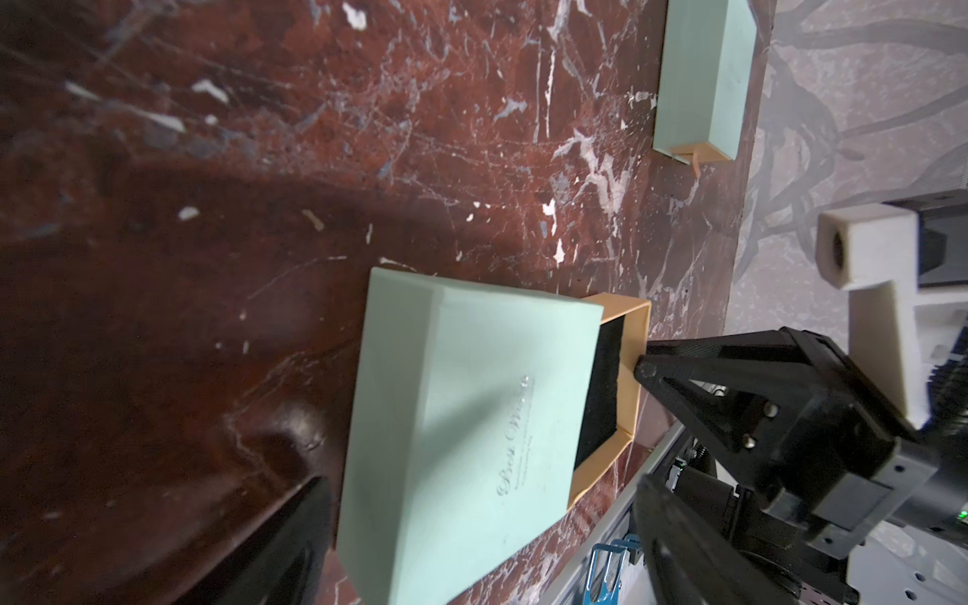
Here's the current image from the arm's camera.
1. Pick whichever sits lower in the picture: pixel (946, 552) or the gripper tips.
pixel (946, 552)
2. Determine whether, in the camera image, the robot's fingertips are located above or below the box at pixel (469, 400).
below
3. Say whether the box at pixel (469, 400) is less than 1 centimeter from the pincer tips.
nope
